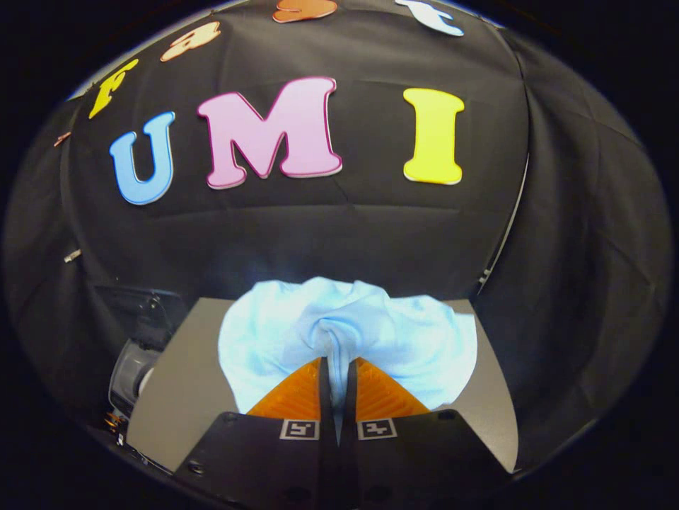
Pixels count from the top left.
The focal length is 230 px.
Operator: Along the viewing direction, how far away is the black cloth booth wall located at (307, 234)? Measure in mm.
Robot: 583 mm
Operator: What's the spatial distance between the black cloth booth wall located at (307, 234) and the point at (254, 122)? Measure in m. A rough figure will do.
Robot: 0.35 m
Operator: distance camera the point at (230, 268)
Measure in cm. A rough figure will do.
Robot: 63 cm
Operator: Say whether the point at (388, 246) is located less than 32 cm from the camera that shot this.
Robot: no
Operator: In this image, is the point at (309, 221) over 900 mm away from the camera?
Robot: no
